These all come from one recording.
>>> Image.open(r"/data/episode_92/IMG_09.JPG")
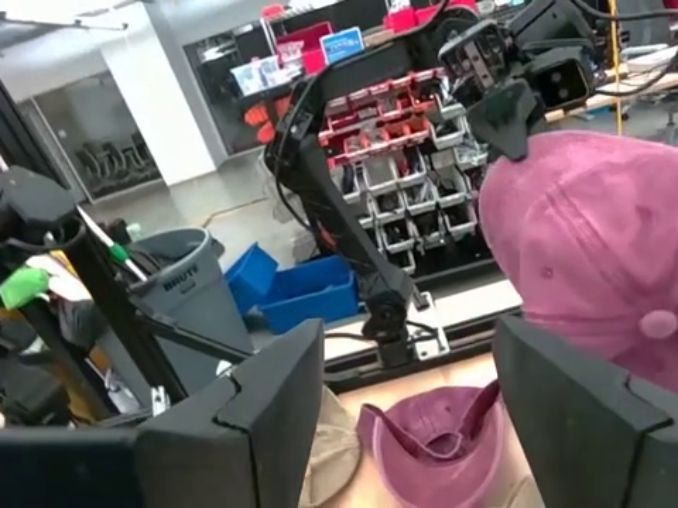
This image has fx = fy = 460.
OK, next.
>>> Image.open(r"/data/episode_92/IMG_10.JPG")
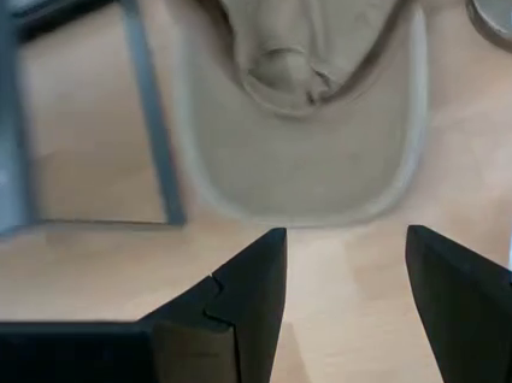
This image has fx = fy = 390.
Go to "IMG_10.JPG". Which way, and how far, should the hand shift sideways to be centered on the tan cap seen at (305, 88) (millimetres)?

13 left

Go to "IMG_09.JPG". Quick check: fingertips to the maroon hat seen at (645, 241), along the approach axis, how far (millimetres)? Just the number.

143

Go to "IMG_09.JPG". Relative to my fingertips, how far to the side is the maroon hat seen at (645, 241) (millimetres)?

146 right

